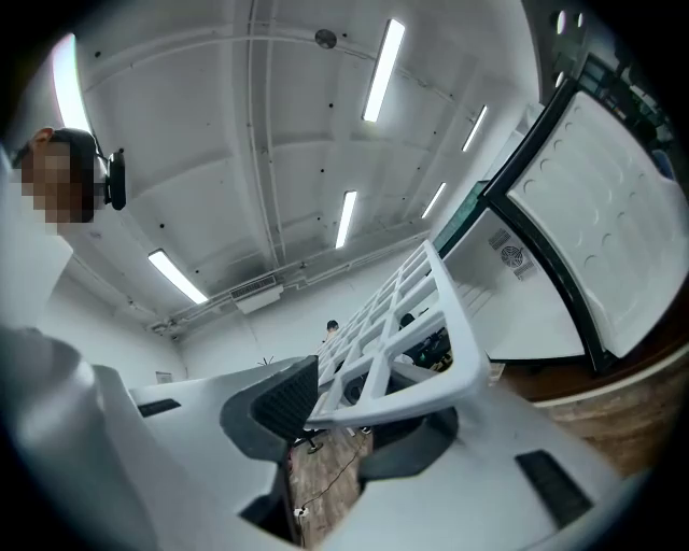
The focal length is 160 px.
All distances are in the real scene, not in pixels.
what is distance between the point at (273, 209) and the point at (405, 150)
Roughly is fine.
Answer: 10 ft
How far into the scene is the point at (370, 246), counting from the camera? Roughly is fine.
Answer: 13 ft
How much more distant from the viewpoint is the point at (295, 295) than the point at (434, 362)? Roughly is fine.
Answer: 6 ft
How far is the point at (434, 362) away from the point at (282, 227)? Roughly is fine.
Answer: 11 ft
Are the camera and the point at (273, 209) separated by more than 10 ft? Reply YES or NO.
Answer: NO
How far does the camera sit from the point at (405, 150)? Roughly is fine.
Answer: 10 ft
Along the viewing direction, how far away is the point at (282, 227)? Roughly is fine.
Answer: 10 ft
please estimate depth for the point at (366, 156)
Roughly is fine.
Answer: 9 ft
